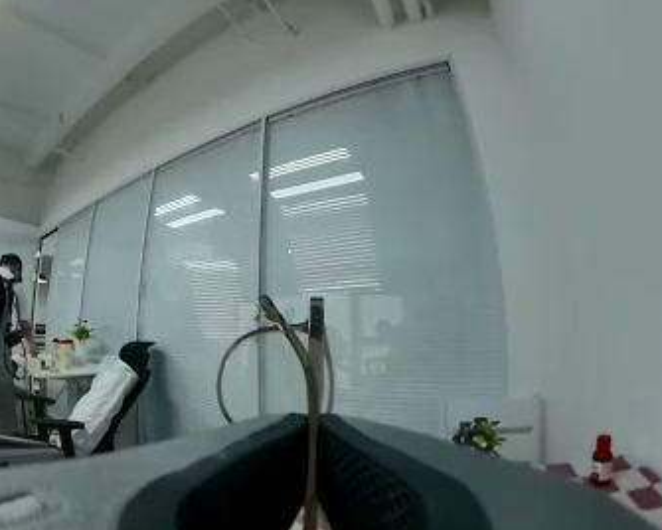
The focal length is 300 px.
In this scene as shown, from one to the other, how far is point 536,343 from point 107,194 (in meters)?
3.221

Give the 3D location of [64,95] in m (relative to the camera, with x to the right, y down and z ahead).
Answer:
(-2.668, -1.739, 2.146)

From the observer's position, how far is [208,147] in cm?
181.7

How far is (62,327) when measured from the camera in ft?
7.787

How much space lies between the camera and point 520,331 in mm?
963

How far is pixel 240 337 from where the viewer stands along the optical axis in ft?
4.756

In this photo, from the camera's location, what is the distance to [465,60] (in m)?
1.212

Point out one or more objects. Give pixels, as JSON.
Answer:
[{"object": "thin-framed glasses", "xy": [313, 445]}]

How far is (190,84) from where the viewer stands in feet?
6.665

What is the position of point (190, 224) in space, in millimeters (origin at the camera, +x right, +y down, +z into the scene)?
(-875, -257, 1748)

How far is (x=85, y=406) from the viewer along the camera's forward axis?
1163mm

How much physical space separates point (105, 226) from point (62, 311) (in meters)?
1.160

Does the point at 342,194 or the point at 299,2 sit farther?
the point at 299,2

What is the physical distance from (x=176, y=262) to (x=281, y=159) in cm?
91.4

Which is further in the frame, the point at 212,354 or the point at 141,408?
the point at 141,408

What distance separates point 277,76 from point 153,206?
4.120 ft

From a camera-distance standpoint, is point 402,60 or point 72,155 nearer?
point 402,60

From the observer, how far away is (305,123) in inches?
60.41
